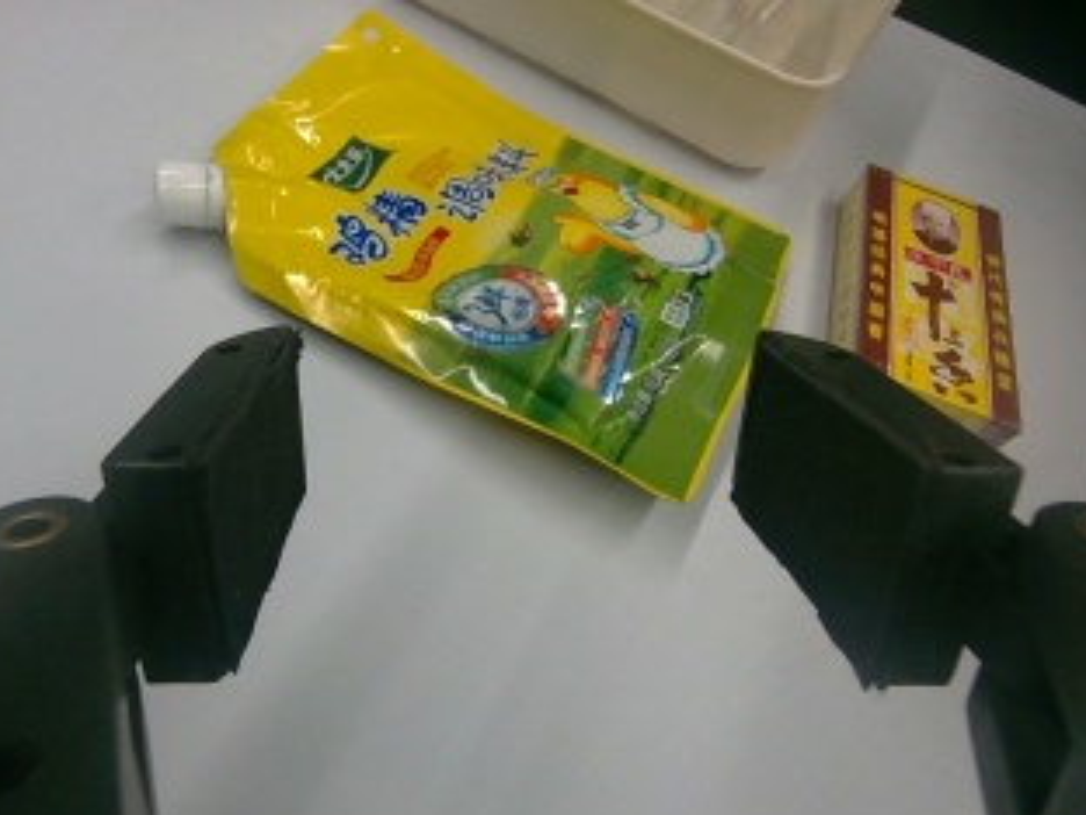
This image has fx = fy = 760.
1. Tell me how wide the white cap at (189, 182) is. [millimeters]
20 mm
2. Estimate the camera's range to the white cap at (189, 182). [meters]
0.238 m
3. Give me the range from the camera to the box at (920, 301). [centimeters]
27.4 cm
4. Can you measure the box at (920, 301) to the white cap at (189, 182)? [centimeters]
25.8 cm
